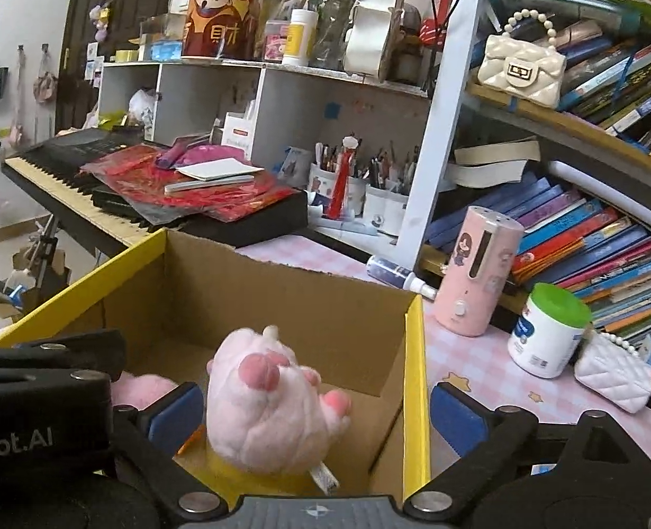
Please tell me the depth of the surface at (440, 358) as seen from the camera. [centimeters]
45.3 centimeters

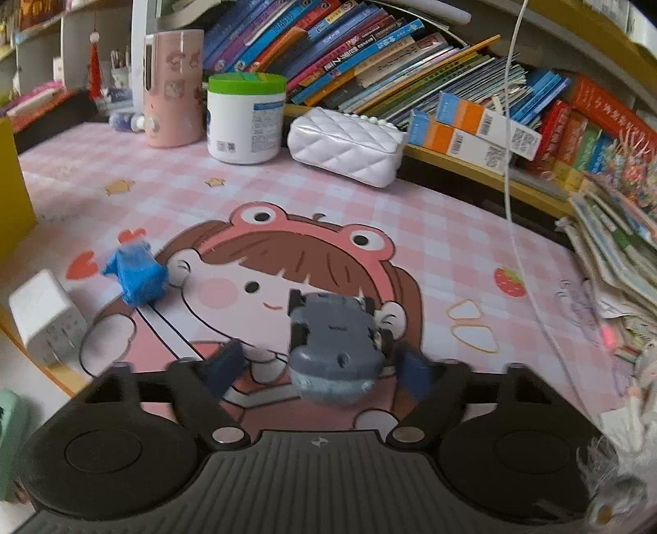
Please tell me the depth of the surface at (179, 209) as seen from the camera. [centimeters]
25.4 centimeters

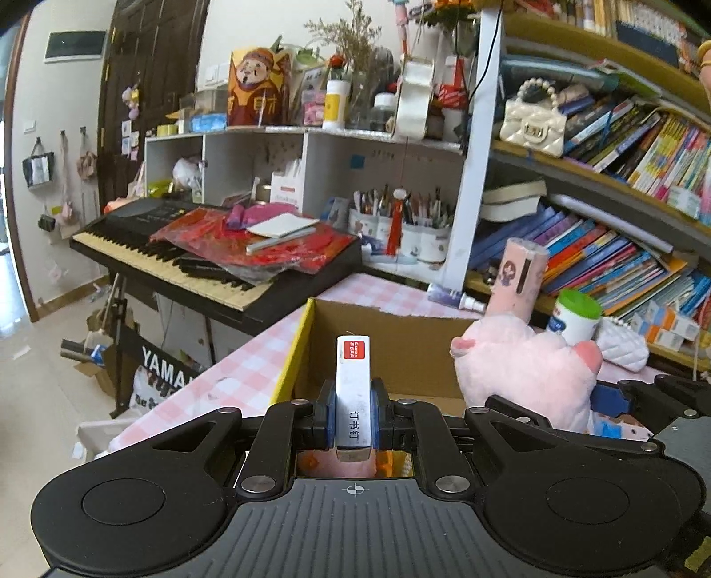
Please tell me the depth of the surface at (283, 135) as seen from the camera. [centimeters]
100.9 centimeters

